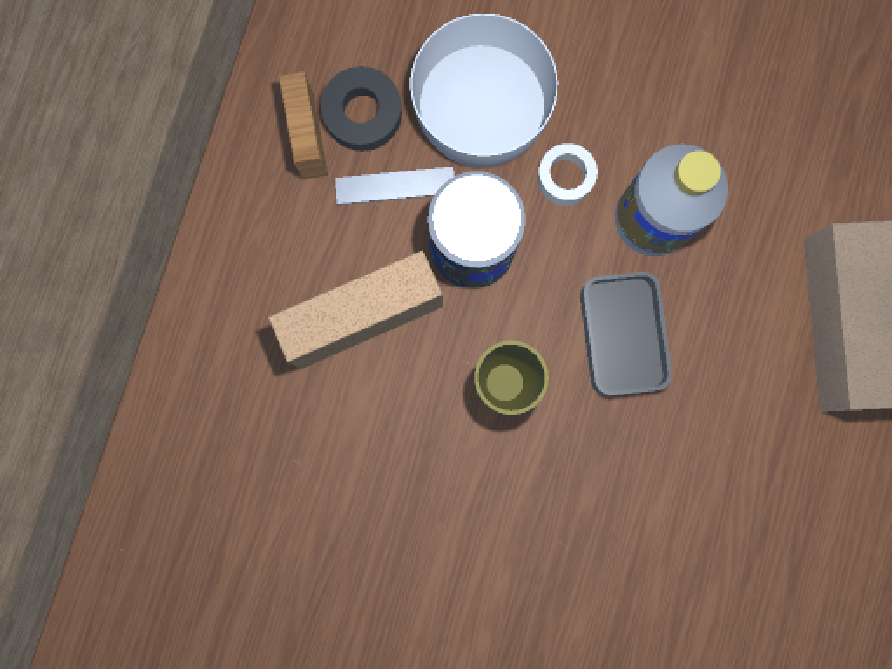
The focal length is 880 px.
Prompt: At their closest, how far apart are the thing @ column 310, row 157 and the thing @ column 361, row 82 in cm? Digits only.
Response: 0.5

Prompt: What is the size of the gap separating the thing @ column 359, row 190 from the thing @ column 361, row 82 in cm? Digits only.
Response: 2.3

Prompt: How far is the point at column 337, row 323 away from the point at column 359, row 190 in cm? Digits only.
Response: 14.4

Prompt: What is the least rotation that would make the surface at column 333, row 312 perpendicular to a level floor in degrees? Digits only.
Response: 90

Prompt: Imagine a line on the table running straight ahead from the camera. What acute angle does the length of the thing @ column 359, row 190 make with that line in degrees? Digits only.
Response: 85

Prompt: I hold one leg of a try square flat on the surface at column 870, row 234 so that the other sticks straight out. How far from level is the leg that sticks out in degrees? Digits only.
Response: 90

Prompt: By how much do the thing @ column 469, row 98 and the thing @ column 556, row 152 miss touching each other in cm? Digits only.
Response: 1.4

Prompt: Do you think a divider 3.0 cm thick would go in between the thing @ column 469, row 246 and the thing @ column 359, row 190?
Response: no

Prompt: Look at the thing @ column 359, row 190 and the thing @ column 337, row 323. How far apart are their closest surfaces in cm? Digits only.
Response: 6.3

